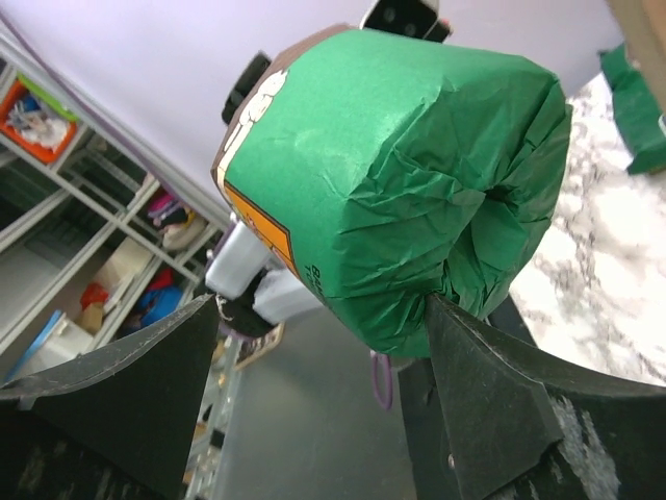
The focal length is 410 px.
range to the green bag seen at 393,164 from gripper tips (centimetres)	6.4
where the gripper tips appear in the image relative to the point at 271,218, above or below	below
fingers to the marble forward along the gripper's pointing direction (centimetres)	13.4
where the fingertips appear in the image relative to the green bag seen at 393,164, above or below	below
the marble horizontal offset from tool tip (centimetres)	24.8 to the right
